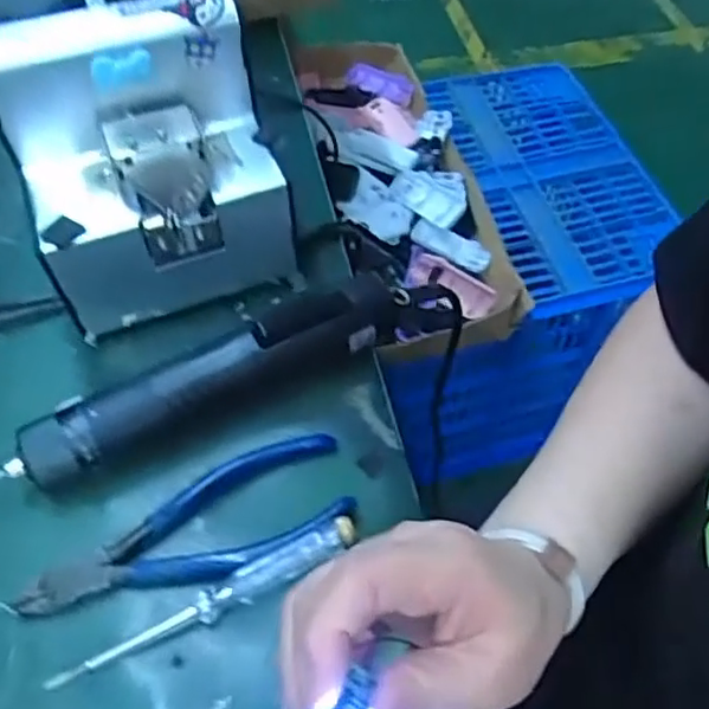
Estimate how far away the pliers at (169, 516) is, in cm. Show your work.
Edges: (8, 604), (337, 448)
Real size parallel to the image plane ≈ 17.1 cm
Size in pixels = sqrt((337 - 8)^2 + (604 - 448)^2) = 364 px
Focal length ≈ 730 px
Distance from the camera = focal length * real size / size in pixels = 730 * 17.1 / 364 = 34.3 cm
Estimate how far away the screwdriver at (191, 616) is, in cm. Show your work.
Edges: (52, 689), (355, 523)
Real size parallel to the image plane ≈ 15.2 cm
Size in pixels = sqrt((355 - 52)^2 + (689 - 523)^2) = 345 px
Distance from the camera = focal length * real size / size in pixels = 730 * 15.2 / 345 = 32.2 cm
